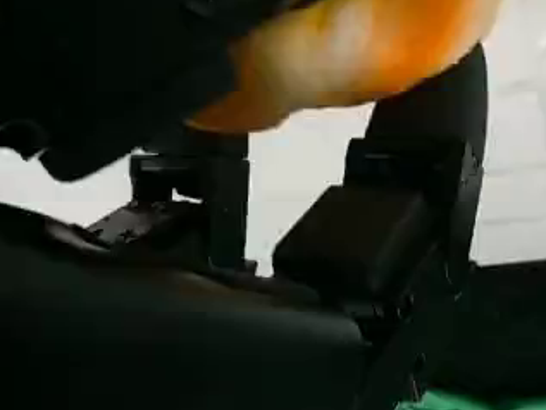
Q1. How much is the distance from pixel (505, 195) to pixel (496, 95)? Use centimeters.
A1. 11.1 centimeters

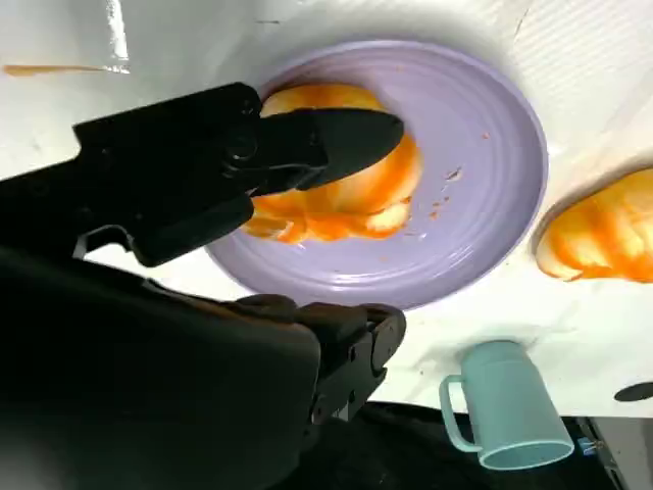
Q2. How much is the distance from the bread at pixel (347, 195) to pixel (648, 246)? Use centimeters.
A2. 18.4 centimeters

